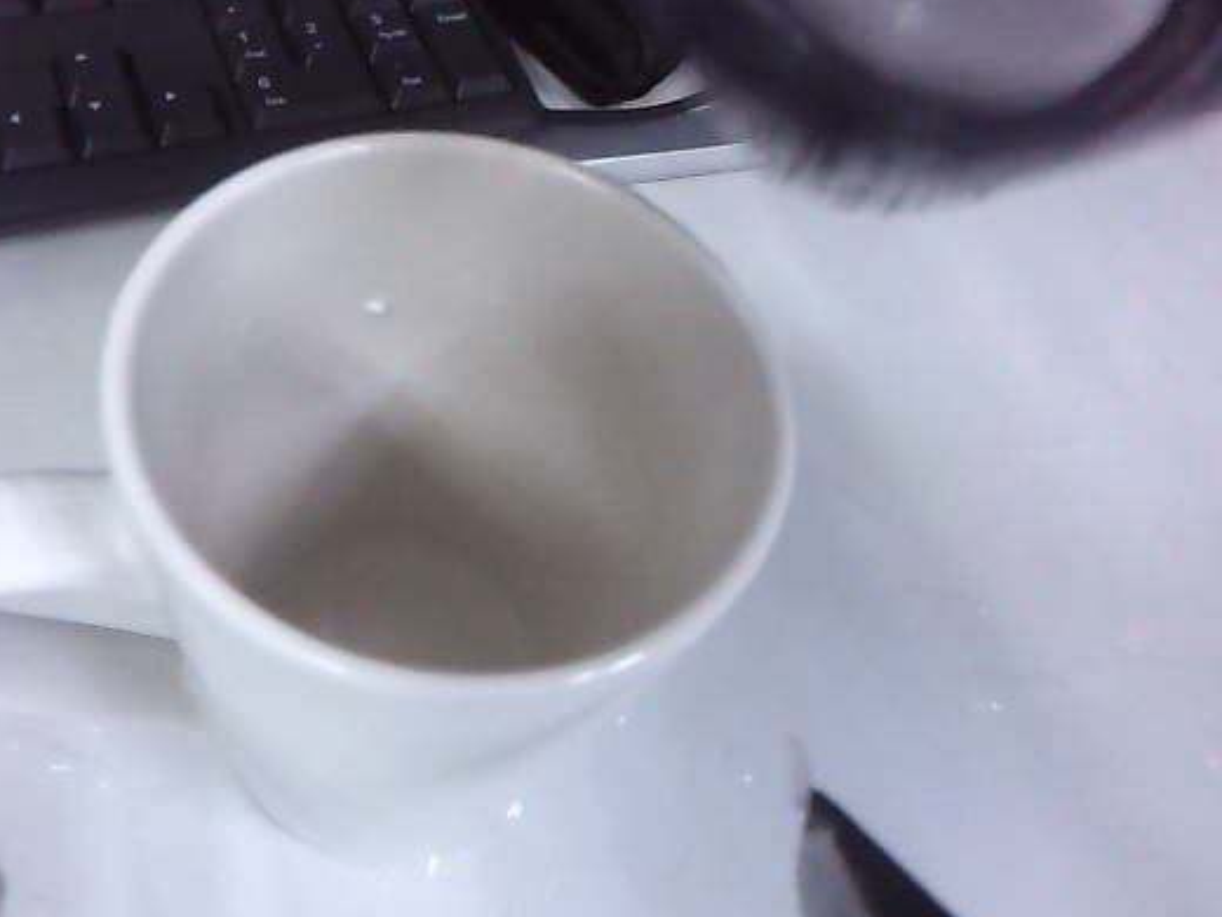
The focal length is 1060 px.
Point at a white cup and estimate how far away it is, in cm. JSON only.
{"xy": [452, 440], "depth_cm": 20.3}
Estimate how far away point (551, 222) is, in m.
0.159
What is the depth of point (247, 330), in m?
0.159
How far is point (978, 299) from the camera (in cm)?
32.9
